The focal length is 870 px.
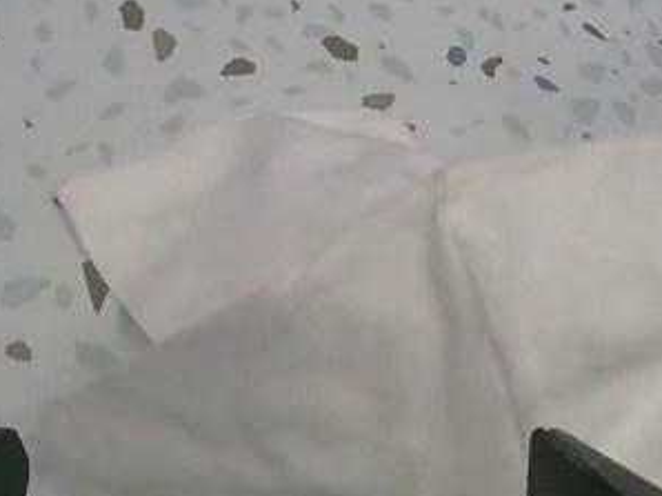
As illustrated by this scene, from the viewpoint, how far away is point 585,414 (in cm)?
30.4

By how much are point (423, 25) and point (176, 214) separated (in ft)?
0.656

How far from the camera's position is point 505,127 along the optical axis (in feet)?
1.617

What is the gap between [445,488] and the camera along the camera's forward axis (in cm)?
29.1

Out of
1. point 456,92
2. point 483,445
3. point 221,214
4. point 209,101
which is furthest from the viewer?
point 456,92

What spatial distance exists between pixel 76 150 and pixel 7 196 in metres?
0.040

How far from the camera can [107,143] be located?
413 millimetres

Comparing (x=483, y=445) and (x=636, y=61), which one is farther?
(x=636, y=61)

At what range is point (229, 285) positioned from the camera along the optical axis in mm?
385

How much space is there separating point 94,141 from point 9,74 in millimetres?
52

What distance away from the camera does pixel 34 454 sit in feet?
1.100

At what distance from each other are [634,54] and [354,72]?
0.645 feet

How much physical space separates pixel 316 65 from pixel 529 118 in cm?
12.7

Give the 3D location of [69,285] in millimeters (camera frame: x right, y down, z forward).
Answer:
(-113, 17, 374)

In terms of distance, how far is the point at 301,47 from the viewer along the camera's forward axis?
477mm

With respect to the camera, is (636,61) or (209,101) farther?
(636,61)

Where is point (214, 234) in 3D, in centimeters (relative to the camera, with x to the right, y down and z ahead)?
(-5.4, -0.6, 39.9)

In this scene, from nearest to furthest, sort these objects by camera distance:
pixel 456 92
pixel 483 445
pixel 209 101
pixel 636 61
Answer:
1. pixel 483 445
2. pixel 209 101
3. pixel 456 92
4. pixel 636 61

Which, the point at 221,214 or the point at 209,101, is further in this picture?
the point at 209,101

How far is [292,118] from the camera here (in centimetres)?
44.2

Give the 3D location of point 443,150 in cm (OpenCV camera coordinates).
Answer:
(6.0, -5.2, 47.1)

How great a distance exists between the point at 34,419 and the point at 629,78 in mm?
403

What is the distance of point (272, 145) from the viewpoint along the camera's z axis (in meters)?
0.426
